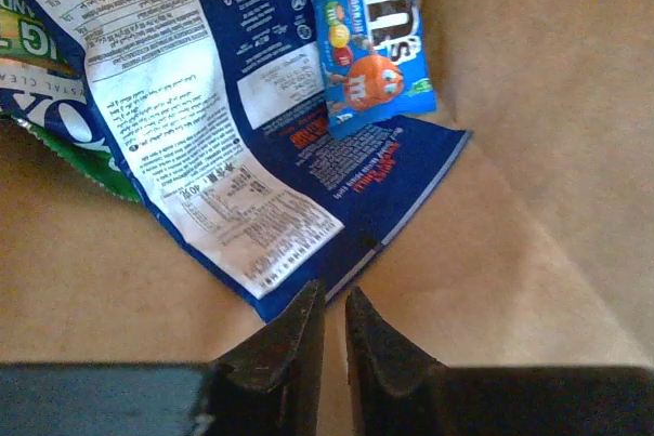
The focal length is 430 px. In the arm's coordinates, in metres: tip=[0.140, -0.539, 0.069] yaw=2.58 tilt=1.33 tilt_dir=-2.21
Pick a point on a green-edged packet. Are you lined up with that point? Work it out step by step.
Green-edged packet: pixel (81, 158)
Where the gripper would land if lowered vertically: (305, 325)
Offset right in the picture ≈ -0.101 m
Offset up in the picture ≈ 0.058 m
Picture right, in the arm's axes = (cos(yaw), sin(yaw)) = (cos(2.58), sin(2.58)) = (-0.846, 0.533)
Picture up, in the arm's axes = (-sin(yaw), cos(yaw)) = (-0.533, -0.846)
Move = offset right × picture right + offset up × picture up = -0.101 × (-0.846, 0.533) + 0.058 × (-0.533, -0.846) = (0.055, -0.103) m
Target = tip + move = (0.140, -0.539) + (0.055, -0.103) = (0.195, -0.642) m
Distance to move = √(0.055² + (-0.103)²) = 0.117 m
Lined up (within 0.02 m)? 0.117 ≥ 0.02, so no
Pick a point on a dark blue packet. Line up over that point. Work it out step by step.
Dark blue packet: pixel (374, 174)
Where the gripper would land if lowered vertically: (305, 325)
Offset right in the picture ≈ 0.030 m
Offset up in the picture ≈ 0.078 m
Picture right, in the arm's axes = (cos(yaw), sin(yaw)) = (cos(2.58), sin(2.58)) = (-0.846, 0.533)
Picture up, in the arm's axes = (-sin(yaw), cos(yaw)) = (-0.533, -0.846)
Move = offset right × picture right + offset up × picture up = 0.030 × (-0.846, 0.533) + 0.078 × (-0.533, -0.846) = (-0.067, -0.050) m
Target = tip + move = (0.140, -0.539) + (-0.067, -0.050) = (0.073, -0.589) m
Distance to move = √((-0.067)² + (-0.050)²) = 0.084 m
Lined up already (within 0.02 m)? 0.084 ≥ 0.02, so no
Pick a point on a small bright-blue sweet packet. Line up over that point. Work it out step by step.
Small bright-blue sweet packet: pixel (368, 67)
Where the gripper would land if lowered vertically: (305, 325)
Offset right in the picture ≈ 0.021 m
Offset up in the picture ≈ 0.130 m
Picture right, in the arm's axes = (cos(yaw), sin(yaw)) = (cos(2.58), sin(2.58)) = (-0.846, 0.533)
Picture up, in the arm's axes = (-sin(yaw), cos(yaw)) = (-0.533, -0.846)
Move = offset right × picture right + offset up × picture up = 0.021 × (-0.846, 0.533) + 0.130 × (-0.533, -0.846) = (-0.087, -0.099) m
Target = tip + move = (0.140, -0.539) + (-0.087, -0.099) = (0.053, -0.638) m
Distance to move = √((-0.087)² + (-0.099)²) = 0.132 m
Lined up already (within 0.02 m)? 0.132 ≥ 0.02, so no
